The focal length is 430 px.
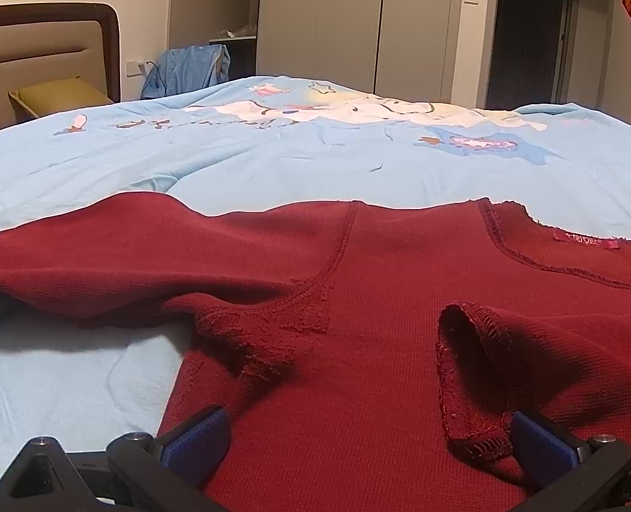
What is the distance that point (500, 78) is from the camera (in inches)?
148.21

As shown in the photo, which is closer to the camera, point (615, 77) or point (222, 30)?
point (615, 77)

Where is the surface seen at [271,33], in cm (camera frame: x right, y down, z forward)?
(-35.9, -159.2, 280.8)

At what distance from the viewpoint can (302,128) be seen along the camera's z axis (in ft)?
2.582

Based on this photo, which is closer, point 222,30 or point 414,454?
point 414,454

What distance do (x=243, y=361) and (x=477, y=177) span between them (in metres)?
0.425

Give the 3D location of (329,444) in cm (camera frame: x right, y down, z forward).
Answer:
(0.4, 6.8, 14.6)

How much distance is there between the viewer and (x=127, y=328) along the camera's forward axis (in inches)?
8.25

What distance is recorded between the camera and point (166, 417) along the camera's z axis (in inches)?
6.05

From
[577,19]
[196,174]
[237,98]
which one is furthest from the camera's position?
[577,19]

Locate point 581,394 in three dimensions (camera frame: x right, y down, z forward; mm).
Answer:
(98, 49, 132)

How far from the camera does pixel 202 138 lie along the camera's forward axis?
28.18 inches

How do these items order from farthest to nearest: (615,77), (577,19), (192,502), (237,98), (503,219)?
(577,19) > (615,77) > (237,98) > (503,219) > (192,502)

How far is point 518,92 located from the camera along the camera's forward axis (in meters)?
3.800

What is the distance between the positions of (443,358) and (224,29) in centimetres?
357.2

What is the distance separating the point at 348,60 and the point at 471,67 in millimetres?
816

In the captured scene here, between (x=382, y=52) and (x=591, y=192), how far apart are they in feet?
8.263

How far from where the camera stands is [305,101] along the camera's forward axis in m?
1.339

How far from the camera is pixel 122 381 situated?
0.575 ft

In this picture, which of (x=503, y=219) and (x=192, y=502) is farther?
(x=503, y=219)

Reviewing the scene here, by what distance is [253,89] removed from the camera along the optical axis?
1.461m

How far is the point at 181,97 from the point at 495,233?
1.185 meters
